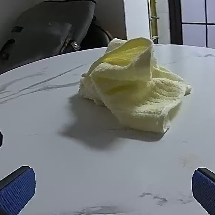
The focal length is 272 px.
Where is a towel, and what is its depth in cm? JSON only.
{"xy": [137, 89], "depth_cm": 30.6}
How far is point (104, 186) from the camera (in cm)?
21.0
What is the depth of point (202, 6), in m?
2.470
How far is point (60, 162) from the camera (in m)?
0.247
